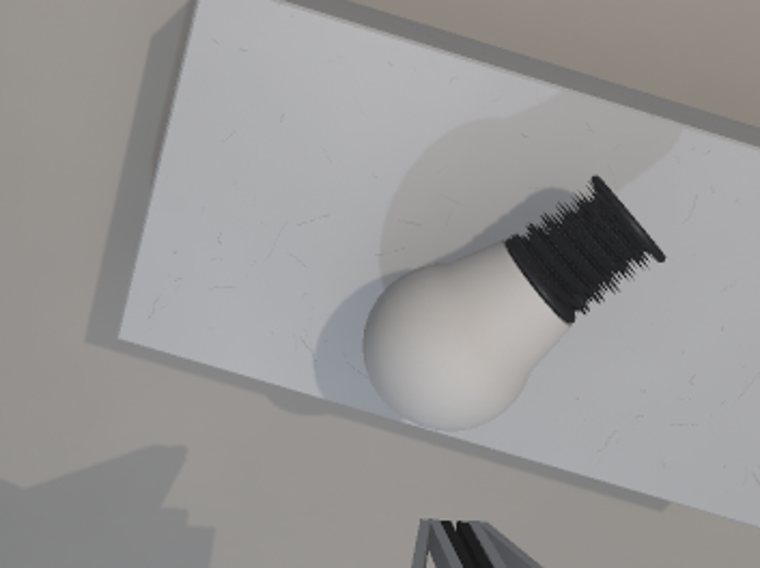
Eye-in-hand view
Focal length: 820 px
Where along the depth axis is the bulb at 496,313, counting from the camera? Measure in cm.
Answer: 18.6
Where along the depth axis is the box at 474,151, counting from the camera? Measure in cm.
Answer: 20.7
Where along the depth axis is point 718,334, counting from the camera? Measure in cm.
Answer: 22.1
